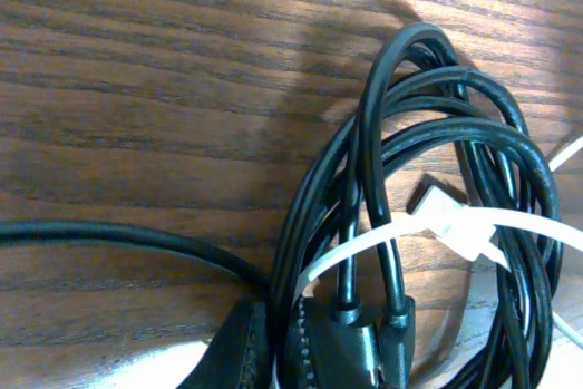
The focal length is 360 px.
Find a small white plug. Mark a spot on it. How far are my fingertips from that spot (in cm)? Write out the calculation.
Where the fingertips would meet: at (273, 319), depth ≈ 9.5 cm
Small white plug: at (464, 234), depth ≈ 11.0 cm
Ahead = object depth - fingertip depth = 11.0 - 9.5 = 1.5 cm
Right of the fingertips ≈ 5.8 cm
Down from the fingertips ≈ -2.0 cm
Distance = sqrt(ahead^2 + right^2 + down^2) = sqrt(1.5^2 + 5.8^2 + (-2.0)^2) = 6.3 cm
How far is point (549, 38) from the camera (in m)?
0.127
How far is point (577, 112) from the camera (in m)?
0.141
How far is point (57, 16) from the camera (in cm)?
6.9
